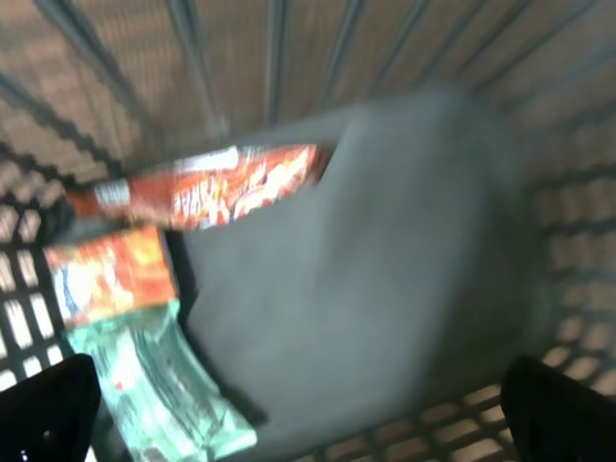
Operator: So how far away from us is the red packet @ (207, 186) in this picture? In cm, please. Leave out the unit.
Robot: 28.4
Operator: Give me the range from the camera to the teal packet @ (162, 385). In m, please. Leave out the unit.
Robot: 0.275
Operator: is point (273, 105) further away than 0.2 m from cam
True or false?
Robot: true
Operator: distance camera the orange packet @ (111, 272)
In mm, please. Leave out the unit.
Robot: 269
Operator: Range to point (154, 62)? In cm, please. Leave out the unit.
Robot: 16.4
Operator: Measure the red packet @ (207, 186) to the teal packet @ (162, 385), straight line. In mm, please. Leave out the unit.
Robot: 137
